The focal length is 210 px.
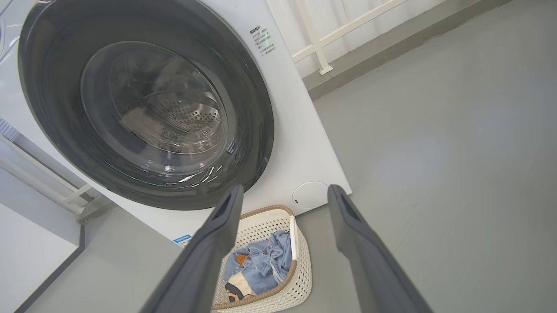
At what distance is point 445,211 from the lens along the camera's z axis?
473mm

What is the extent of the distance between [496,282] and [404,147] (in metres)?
0.402

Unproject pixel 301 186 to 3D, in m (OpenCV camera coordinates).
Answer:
(0.064, 0.082, 0.581)

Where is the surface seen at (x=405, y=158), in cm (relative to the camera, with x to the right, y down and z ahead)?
(37.6, 0.7, 63.5)

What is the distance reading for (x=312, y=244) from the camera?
57.9 cm

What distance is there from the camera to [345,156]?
0.767m

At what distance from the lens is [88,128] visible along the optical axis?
1.467 ft

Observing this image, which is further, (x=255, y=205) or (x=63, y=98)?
(x=255, y=205)

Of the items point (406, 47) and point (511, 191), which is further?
point (406, 47)

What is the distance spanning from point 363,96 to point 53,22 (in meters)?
1.011

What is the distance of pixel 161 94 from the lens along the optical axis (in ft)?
1.544

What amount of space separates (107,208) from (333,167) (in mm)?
1731

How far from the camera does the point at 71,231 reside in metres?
1.427

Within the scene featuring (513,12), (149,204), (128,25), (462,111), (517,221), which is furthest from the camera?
(513,12)

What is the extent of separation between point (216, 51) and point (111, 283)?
108.3 cm

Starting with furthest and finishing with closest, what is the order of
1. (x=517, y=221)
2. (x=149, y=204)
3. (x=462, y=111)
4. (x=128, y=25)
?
(x=462, y=111) → (x=149, y=204) → (x=517, y=221) → (x=128, y=25)

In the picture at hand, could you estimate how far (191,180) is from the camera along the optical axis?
0.514 metres

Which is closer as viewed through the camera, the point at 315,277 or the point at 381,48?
the point at 315,277

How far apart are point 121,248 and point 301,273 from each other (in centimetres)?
105.7

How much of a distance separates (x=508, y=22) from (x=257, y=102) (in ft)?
3.987

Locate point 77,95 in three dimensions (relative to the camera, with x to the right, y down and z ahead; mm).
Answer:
(-386, -117, 406)

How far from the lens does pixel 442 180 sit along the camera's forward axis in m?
0.529

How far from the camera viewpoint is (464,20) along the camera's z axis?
1023 millimetres
